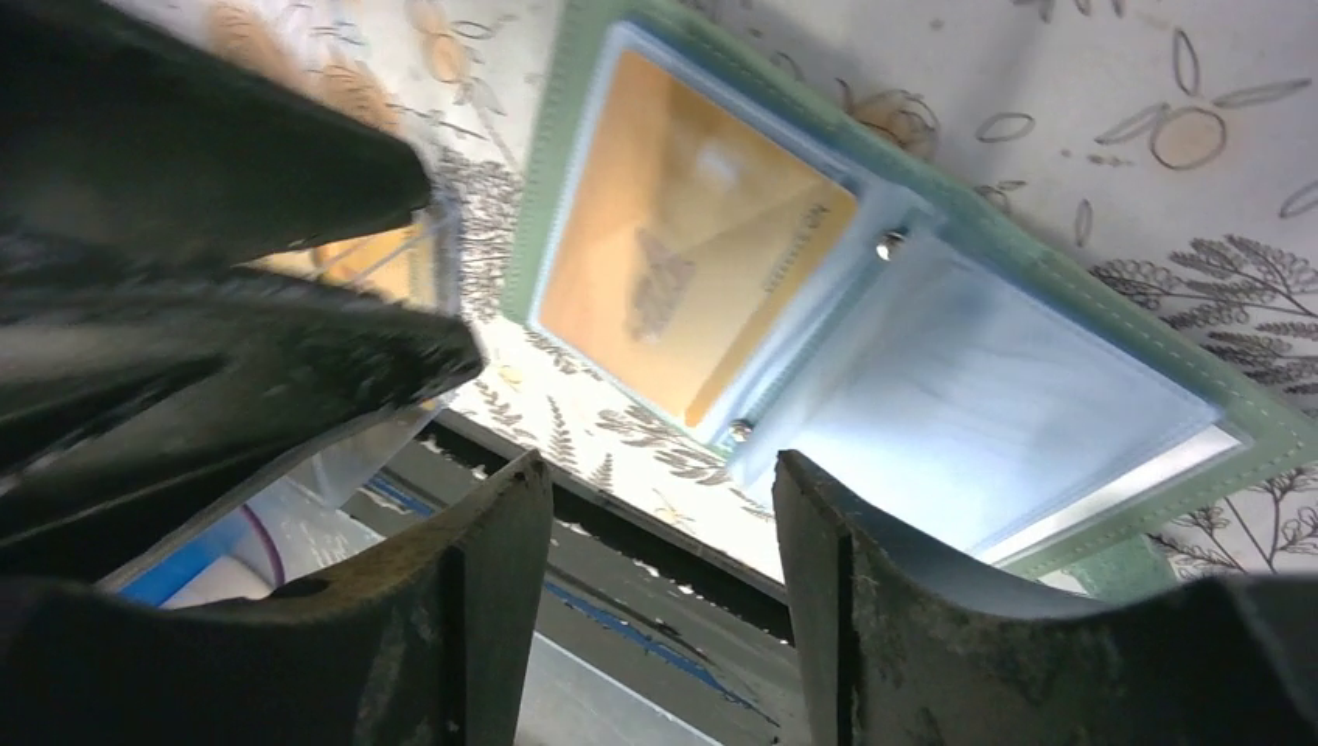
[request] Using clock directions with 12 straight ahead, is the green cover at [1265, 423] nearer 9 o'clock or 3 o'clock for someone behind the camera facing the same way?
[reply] 3 o'clock
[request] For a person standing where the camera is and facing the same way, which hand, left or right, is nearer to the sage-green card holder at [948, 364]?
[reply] Right
